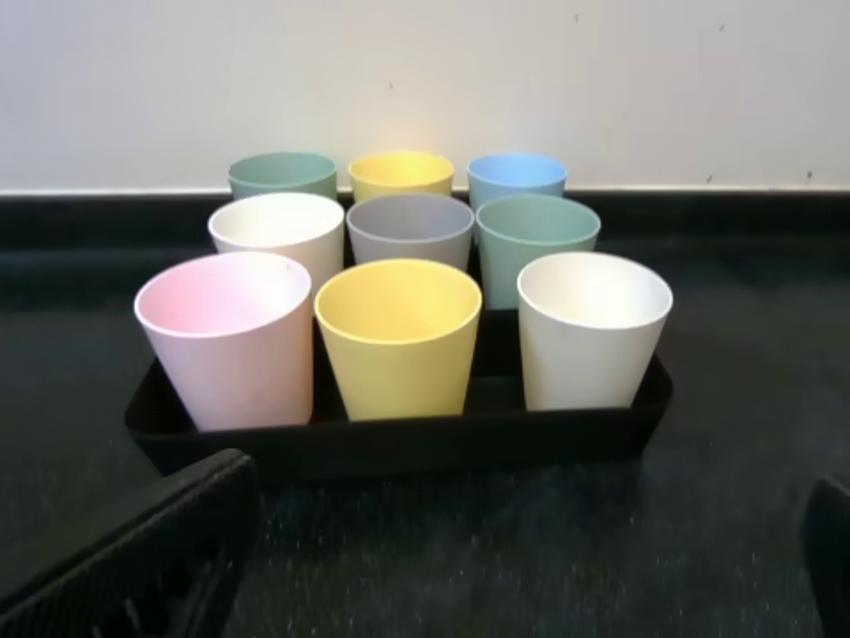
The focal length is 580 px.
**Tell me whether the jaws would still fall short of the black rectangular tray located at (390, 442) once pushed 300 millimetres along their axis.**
No

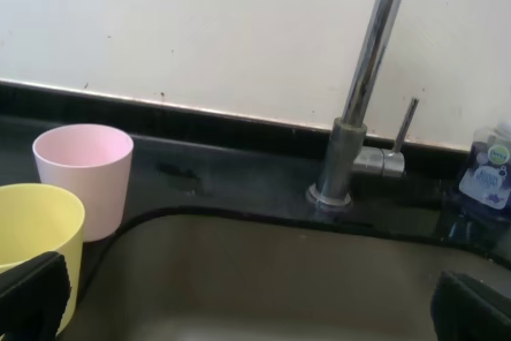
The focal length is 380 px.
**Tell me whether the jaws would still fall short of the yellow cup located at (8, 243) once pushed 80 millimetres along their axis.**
Yes

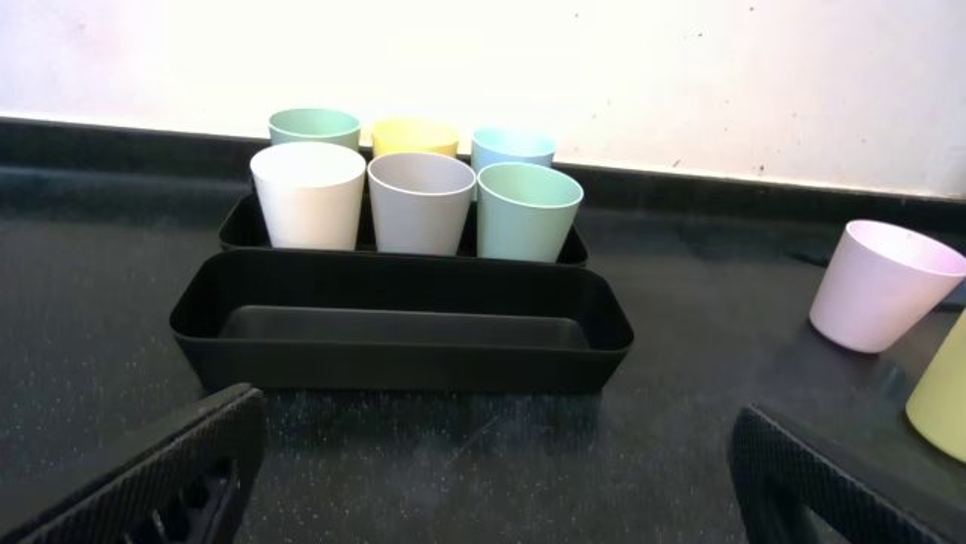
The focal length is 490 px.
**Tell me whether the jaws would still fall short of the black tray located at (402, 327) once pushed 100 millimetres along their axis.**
Yes

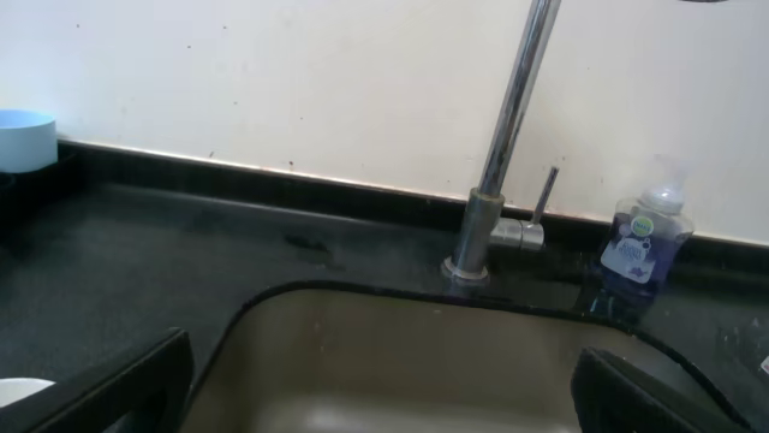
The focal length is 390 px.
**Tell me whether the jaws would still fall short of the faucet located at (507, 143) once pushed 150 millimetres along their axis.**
Yes

